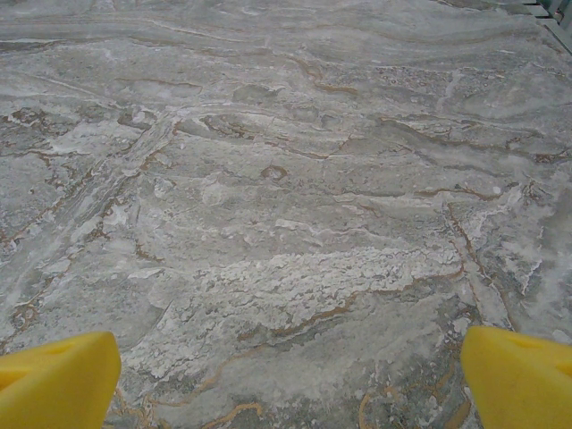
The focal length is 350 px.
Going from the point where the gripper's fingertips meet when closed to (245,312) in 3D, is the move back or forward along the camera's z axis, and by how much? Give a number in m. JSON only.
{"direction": "forward", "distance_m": 0.059}

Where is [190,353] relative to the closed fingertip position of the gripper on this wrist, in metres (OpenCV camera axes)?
(-0.040, 0.021, 0.048)

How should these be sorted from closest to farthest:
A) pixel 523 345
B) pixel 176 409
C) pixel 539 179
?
1. pixel 523 345
2. pixel 176 409
3. pixel 539 179

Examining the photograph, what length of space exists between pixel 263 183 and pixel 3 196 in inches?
5.70

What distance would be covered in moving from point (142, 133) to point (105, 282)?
4.09 inches

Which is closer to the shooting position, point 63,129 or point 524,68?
point 63,129

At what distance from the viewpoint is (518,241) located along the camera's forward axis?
17.2 centimetres

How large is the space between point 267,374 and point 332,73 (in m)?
0.21

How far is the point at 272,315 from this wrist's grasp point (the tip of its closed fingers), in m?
0.06

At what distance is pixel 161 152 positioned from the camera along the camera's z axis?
0.21 meters

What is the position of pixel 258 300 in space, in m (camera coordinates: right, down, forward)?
(-0.013, 0.038, 0.155)

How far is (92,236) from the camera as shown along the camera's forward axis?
0.578 feet

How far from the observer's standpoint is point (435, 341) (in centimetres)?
14.4

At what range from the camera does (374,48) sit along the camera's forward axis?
28.2 centimetres

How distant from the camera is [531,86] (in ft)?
0.82

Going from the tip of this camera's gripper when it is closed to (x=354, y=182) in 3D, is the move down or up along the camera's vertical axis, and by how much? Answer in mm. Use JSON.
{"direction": "up", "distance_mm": 53}

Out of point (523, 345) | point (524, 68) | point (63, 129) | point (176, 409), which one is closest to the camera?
point (523, 345)

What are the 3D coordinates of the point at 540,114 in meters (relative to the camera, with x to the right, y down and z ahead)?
(0.169, -0.067, 0.231)

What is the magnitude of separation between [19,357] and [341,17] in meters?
0.34

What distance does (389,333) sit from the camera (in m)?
0.15

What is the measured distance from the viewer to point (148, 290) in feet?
0.52

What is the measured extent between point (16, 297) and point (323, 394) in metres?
0.14

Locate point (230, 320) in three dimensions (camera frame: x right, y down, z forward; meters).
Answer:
(-0.025, 0.045, 0.150)

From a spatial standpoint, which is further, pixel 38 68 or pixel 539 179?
pixel 38 68

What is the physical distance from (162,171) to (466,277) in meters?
0.17

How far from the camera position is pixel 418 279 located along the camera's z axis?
161mm

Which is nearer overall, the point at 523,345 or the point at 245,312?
the point at 523,345
